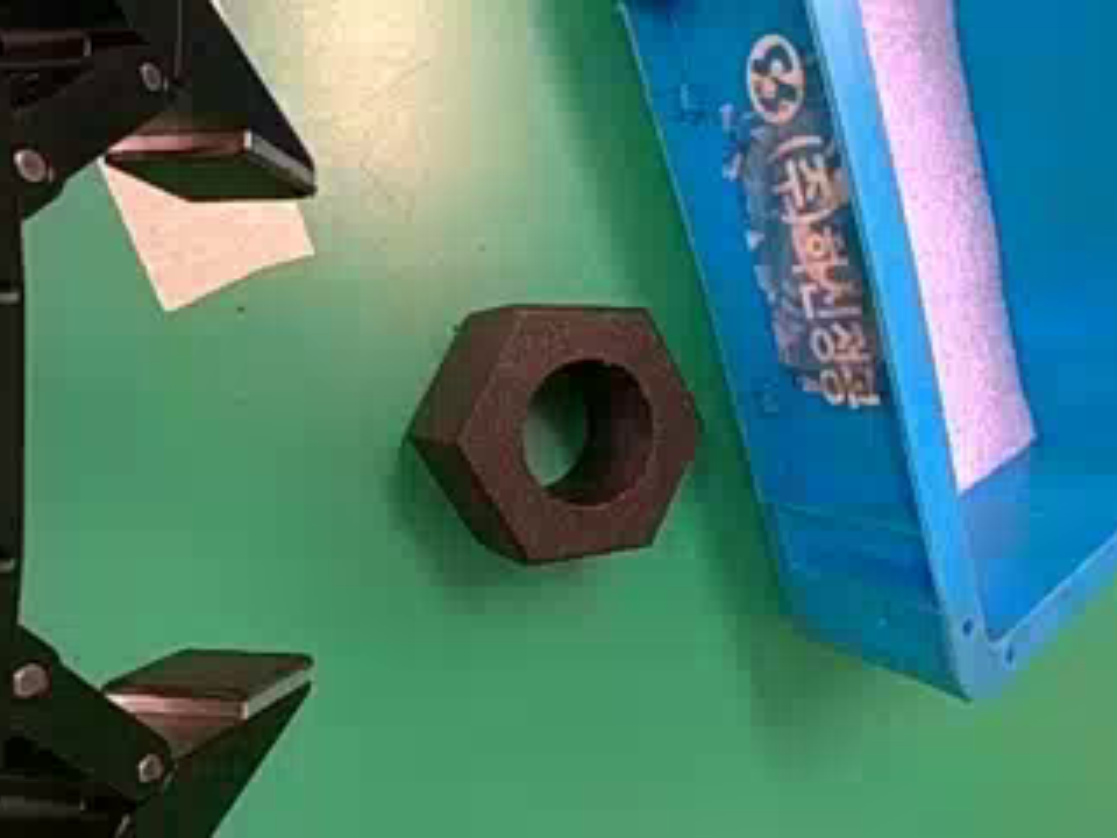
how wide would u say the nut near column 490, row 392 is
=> I'd say 3.9 in.
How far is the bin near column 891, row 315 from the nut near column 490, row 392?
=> About 5.4 in apart.
